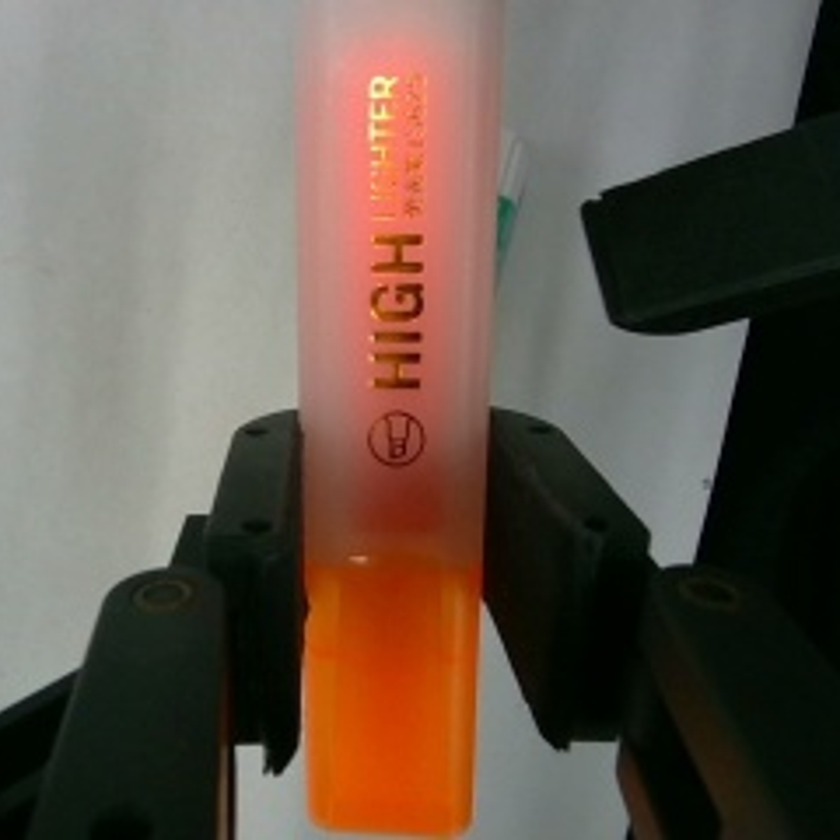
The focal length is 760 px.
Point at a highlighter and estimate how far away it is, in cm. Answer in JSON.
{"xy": [397, 57], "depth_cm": 7.2}
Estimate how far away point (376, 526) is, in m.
0.08
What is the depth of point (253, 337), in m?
0.19
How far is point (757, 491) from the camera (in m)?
0.25
